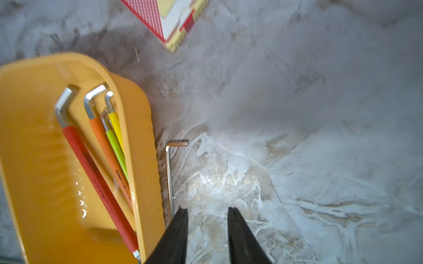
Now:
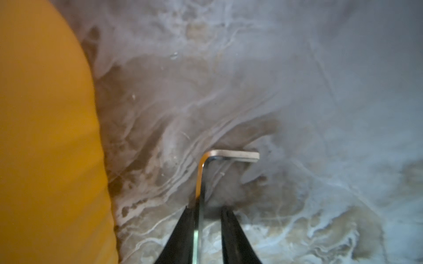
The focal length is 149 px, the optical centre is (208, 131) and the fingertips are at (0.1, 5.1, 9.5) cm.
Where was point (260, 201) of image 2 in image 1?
[207, 165]
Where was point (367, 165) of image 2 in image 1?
[250, 143]
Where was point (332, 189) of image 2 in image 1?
[238, 157]
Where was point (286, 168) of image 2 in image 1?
[215, 147]
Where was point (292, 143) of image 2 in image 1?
[215, 135]
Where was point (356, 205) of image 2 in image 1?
[252, 165]
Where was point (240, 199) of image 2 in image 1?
[198, 165]
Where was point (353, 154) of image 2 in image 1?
[242, 138]
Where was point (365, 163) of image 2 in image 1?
[248, 142]
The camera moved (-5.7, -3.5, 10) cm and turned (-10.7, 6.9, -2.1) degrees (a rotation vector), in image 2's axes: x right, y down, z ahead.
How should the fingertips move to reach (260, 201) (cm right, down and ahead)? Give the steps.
Match in image 1: (207, 165)
Lens distortion: small
Corrected for the turn = (207, 165) rotated by (10.7, -6.9, 2.1) degrees = (188, 136)
Parallax in x = 188 - 260 = -72 px
Pixels from centre = 188 - 208 = -20 px
Depth = (focal length * move right - pixels from centre * move ahead) / parallax = (149 * (-5.7) - (-20) * 10) / (-72) = (-849.3 - (-200)) / (-72) = -649.3 / (-72) = 9.0 cm
Right of the camera ≈ 3.1 cm
Down from the camera ≈ 4.0 cm
From the fingertips = (right, down, depth) - fingertips = (3.1, 4.0, 9.0) - (0.1, 5.1, 9.5) = (3.0, -1.1, -0.5) cm
Between the fingers? maybe
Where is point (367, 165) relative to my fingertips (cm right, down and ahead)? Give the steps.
Match in image 1: (250, 143)
Lens distortion: small
Corrected for the turn = (250, 143) rotated by (10.7, -6.9, 2.1) degrees = (231, 116)
Parallax in x = 231 - 367 = -136 px
Pixels from centre = 231 - 208 = 23 px
Depth = (focal length * move right - pixels from centre * move ahead) / parallax = (149 * (-5.7) - 23 * 10) / (-136) = (-849.3 - 230) / (-136) = -1079.3 / (-136) = 7.9 cm
Right of the camera = (x - centre x) * depth / focal length = (367 - 208) * 7.9 / 149 = 8.4 cm
Down from the camera = (y - centre y) * depth / focal length = (165 - 131) * 7.9 / 149 = 1.8 cm
From the fingertips = (right, down, depth) - fingertips = (8.4, 1.8, 7.9) - (0.1, 5.1, 9.5) = (8.3, -3.3, -1.6) cm
Between the fingers? no
